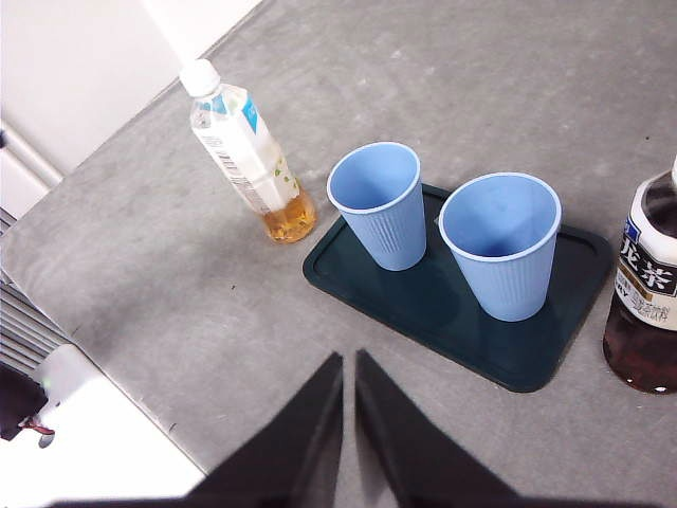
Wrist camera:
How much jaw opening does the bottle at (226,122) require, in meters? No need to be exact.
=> Approximately 0.06 m
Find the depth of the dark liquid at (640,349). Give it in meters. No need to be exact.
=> Approximately 0.31 m
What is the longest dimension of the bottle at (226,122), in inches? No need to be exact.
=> Approximately 8 in
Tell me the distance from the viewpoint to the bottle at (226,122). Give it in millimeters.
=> Approximately 427 mm
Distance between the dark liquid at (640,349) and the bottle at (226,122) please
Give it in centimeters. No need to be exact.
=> Approximately 37 cm
